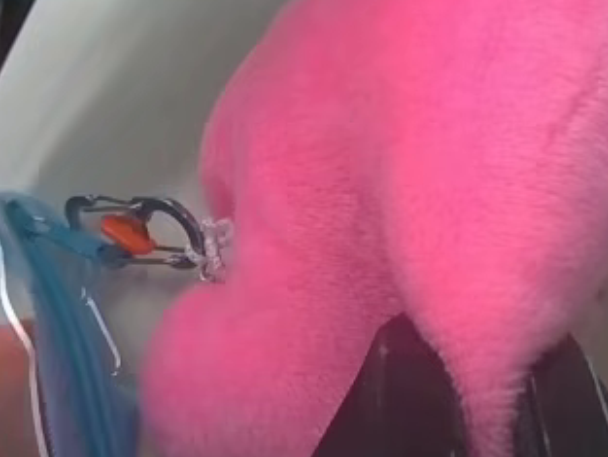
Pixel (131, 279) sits 152 millimetres from the camera.
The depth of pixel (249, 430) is 104 millimetres.
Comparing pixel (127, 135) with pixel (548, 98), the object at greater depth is pixel (127, 135).
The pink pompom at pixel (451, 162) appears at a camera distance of 79 millimetres.
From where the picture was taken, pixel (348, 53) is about 103 millimetres away.
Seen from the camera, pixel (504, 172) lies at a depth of 75 millimetres.
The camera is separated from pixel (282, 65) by 119 millimetres.
